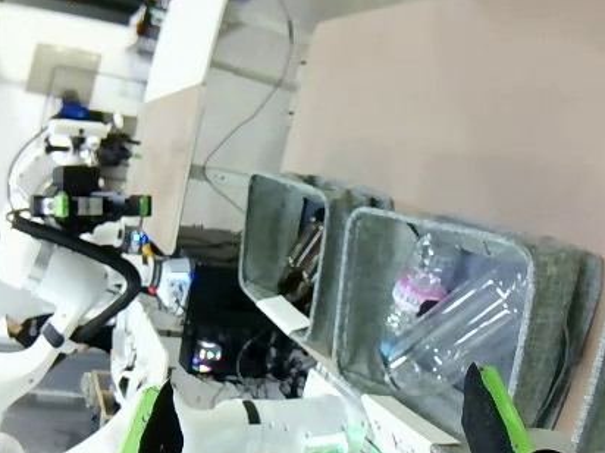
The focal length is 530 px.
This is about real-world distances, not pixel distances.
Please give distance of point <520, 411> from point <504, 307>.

Around 0.14 m, point to point.

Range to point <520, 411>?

0.43 m or so.

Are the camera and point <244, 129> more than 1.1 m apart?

Yes

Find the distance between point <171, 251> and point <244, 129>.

0.94 m or so.

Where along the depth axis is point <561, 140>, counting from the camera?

0.51 m.

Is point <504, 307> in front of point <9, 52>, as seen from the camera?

Yes

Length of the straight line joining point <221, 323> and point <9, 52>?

They're about 3.74 m apart.

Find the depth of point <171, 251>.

Depth: 1.78 m.

